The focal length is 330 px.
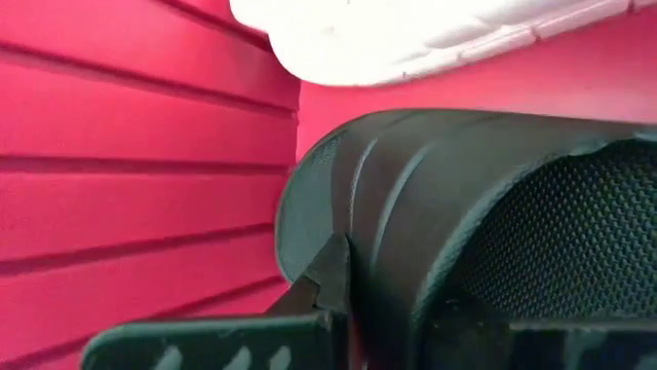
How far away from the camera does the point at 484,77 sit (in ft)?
0.401

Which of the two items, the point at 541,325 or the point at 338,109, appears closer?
the point at 541,325

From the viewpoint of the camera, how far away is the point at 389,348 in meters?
0.070

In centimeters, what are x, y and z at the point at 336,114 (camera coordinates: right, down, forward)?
(0.3, -3.7, 16.7)

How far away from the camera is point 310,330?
0.035 meters

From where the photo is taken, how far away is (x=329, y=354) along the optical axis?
3.7 centimetres

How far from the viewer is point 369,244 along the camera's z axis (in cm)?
8.7

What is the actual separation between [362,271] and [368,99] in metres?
0.093

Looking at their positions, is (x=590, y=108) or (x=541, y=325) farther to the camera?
(x=590, y=108)

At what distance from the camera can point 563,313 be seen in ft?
0.346

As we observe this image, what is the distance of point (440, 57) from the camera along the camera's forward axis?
0.113 metres

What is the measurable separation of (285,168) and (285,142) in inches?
0.57

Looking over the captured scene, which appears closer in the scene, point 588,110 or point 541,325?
point 541,325

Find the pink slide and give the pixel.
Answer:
[412,37]

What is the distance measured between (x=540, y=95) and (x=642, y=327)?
0.098 m

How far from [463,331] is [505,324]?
0.039 ft

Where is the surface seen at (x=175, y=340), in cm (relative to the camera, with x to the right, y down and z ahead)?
(-1.7, 1.6, 3.5)

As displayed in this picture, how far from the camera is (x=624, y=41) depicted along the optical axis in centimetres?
9.8
